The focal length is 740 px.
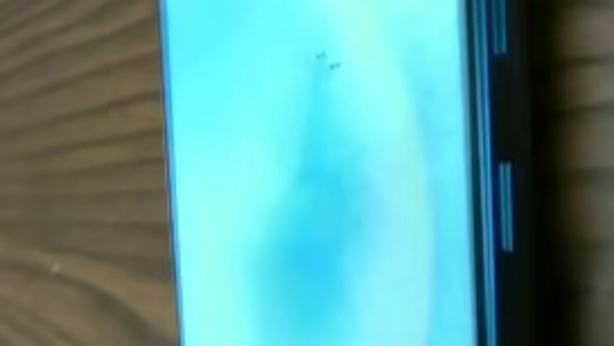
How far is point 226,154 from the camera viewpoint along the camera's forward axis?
11.9 cm

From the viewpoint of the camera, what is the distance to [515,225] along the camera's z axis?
8.8 cm

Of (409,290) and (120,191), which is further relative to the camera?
(120,191)

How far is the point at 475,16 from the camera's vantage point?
88 millimetres

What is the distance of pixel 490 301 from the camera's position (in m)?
0.087

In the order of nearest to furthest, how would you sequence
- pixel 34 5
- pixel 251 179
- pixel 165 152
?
pixel 251 179 < pixel 165 152 < pixel 34 5

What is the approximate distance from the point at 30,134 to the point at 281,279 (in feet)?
0.343

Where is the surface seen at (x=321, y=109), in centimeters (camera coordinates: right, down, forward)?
(0.2, -0.9, 10.5)

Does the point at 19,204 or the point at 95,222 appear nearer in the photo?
the point at 95,222

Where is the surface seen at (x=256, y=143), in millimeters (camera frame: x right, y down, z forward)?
(-8, -4, 114)

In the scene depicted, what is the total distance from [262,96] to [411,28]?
28mm

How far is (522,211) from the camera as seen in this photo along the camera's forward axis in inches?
3.48

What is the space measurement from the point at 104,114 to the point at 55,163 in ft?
0.081

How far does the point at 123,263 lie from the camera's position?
0.161m

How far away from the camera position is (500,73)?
0.088 m

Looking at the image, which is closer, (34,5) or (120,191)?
(120,191)

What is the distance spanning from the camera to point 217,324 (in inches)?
4.78

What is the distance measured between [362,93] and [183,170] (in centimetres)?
4.1

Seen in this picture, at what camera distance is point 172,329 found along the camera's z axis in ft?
0.488

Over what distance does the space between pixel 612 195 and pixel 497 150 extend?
0.62 inches

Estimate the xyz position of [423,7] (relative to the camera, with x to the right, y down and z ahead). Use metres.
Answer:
(0.014, -0.020, 0.093)

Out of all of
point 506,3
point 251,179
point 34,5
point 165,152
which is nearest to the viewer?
point 506,3
